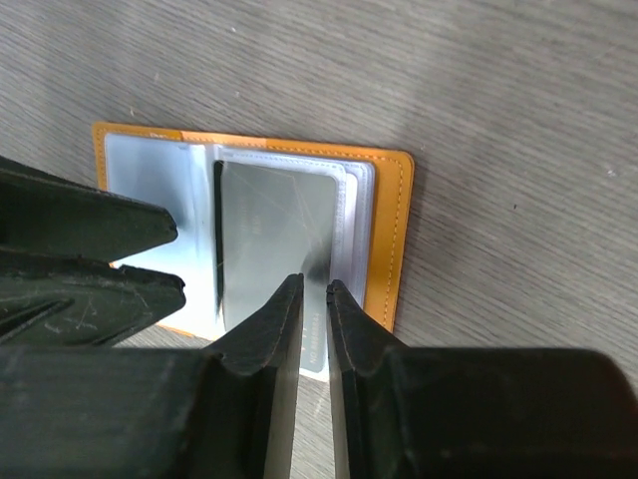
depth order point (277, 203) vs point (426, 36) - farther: point (277, 203)
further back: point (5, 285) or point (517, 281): point (517, 281)
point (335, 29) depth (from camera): 13.4 centimetres
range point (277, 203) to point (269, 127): 3.0 centimetres
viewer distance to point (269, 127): 15.5 centimetres
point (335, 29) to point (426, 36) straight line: 3.2 centimetres
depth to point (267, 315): 10.2 centimetres
